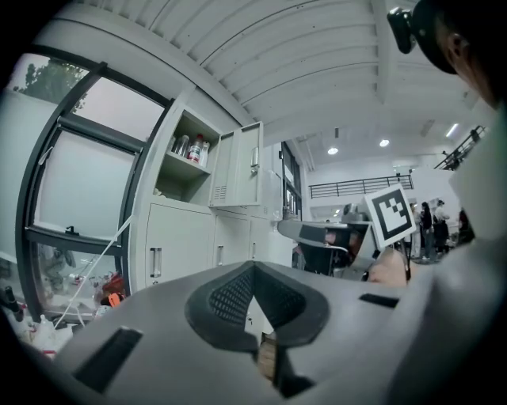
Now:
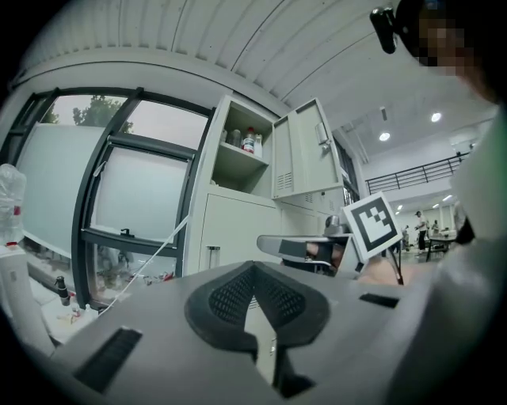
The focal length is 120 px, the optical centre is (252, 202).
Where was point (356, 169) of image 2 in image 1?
[302, 175]
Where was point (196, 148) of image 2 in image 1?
[145, 140]
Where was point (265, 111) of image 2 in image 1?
[223, 112]
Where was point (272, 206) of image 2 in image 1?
[207, 213]
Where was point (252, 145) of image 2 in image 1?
[198, 153]
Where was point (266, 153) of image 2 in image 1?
[210, 161]
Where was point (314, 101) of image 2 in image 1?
[258, 124]
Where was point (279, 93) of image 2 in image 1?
[241, 97]
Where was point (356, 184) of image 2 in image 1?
[299, 188]
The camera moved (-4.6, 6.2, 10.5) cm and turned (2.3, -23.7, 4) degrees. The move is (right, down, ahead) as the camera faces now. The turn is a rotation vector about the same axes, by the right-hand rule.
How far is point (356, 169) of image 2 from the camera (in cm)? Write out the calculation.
In image 1: (302, 175)
Lens distortion: too large to triangulate
Depth ≈ 438.4 cm
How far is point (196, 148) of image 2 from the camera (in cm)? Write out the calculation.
In image 1: (145, 140)
Lens distortion: too large to triangulate
Depth ≈ 107.1 cm
